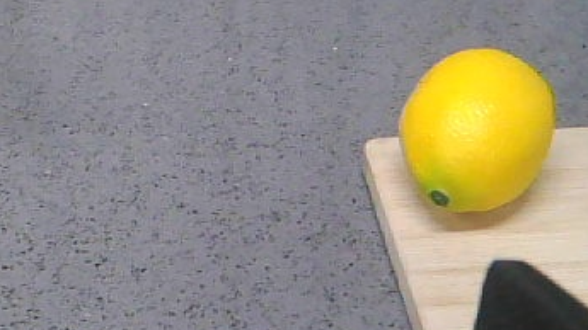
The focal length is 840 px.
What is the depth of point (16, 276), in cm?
40.0
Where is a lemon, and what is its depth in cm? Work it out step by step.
Position in the image: (478, 119)
Endpoints: (438, 205), (513, 56)
Size in the image = sqrt((513 - 438)**2 + (205 - 56)**2) = 167 px
Physical size ~ 8.0 cm
Depth = focal length * physical size / size in the image = 840 * 8.0 / 167 = 40.2 cm
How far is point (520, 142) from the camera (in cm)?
36.8
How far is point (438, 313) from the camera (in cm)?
34.6
